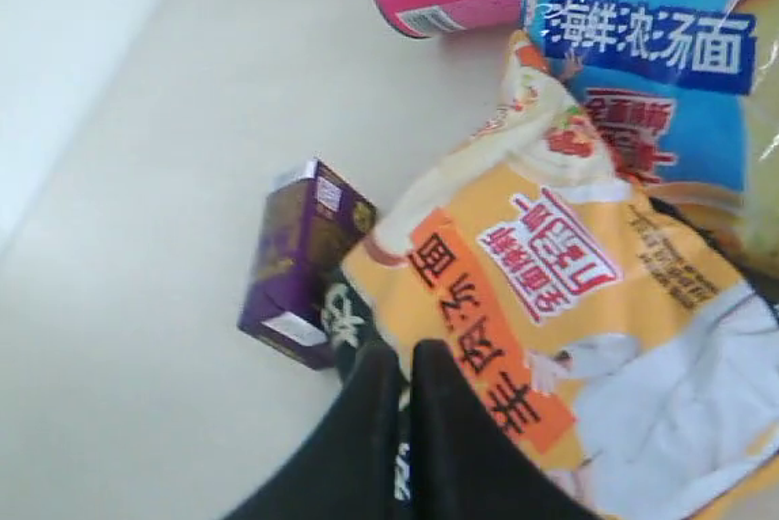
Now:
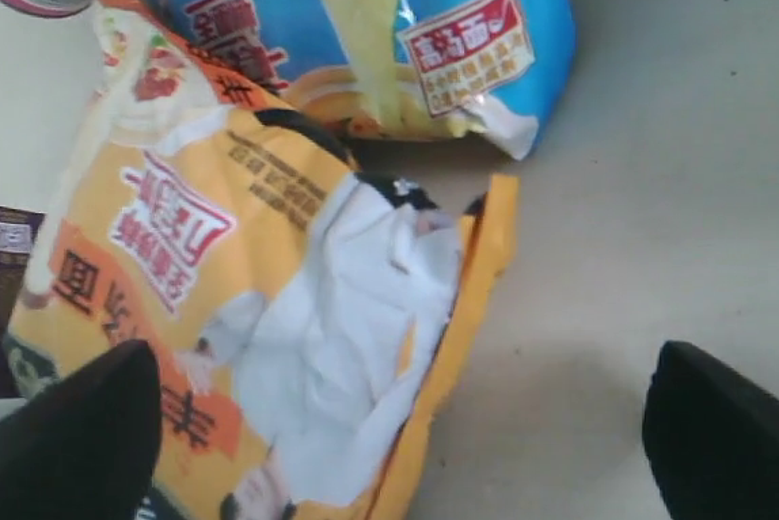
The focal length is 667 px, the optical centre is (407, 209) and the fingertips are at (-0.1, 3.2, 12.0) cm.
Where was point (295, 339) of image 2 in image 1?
[661, 388]
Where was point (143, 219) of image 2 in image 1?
[520, 238]
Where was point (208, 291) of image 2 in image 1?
[586, 318]
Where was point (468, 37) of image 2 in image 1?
out of view
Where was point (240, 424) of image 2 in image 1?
[567, 430]
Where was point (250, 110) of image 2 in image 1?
[644, 195]
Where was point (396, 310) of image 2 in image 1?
[768, 406]
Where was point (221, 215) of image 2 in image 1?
[612, 266]
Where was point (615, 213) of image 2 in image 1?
out of view
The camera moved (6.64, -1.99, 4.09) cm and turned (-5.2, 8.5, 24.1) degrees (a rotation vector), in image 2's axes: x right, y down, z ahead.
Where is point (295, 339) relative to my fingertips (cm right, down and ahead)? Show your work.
In image 1: (661, 388)
Lens distortion: small
With the camera's turn undone = (661, 388) rotated by (5.2, -8.5, -24.1) degrees = (588, 228)
Shift in x = 588 − 295 = 293 px
Pixels from centre = 588 − 407 = 181 px
Depth = (focal length × move right − pixels from centre × move ahead) / shift = (667 × 6.64 − 181 × 4.09) / 293 = (4428.88 − 740.29) / 293 = 3688.59 / 293 = 12.6 cm
Right of the camera = (x − centre x) × depth / focal length = (295 − 407) × 12.6 / 667 = -2.1 cm
Down from the camera = (y − centre y) × depth / focal length = (339 − 209) × 12.6 / 667 = 2.5 cm
From the fingertips = (right, down, depth) − fingertips = (-2.1, 2.5, 12.6) − (-0.1, 3.2, 12.0) = (-2.0, -0.7, 0.6) cm
Between the fingers? maybe
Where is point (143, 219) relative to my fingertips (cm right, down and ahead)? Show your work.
In image 1: (520, 238)
Lens distortion: small
With the camera's turn undone = (520, 238) rotated by (5.2, -8.5, -24.1) degrees = (412, 151)
Shift in x = 412 − 143 = 269 px
Pixels from centre = 412 − 407 = 5 px
Depth = (focal length × move right − pixels from centre × move ahead) / shift = (667 × 6.64 − 5 × 4.09) / 269 = (4428.88 − 20.45) / 269 = 4408.43 / 269 = 16.4 cm
Right of the camera = (x − centre x) × depth / focal length = (143 − 407) × 16.4 / 667 = -6.5 cm
Down from the camera = (y − centre y) × depth / focal length = (219 − 209) × 16.4 / 667 = 0.2 cm
From the fingertips = (right, down, depth) − fingertips = (-6.5, 0.2, 16.4) − (-0.1, 3.2, 12.0) = (-6.4, -3.0, 4.4) cm
Between the fingers? no
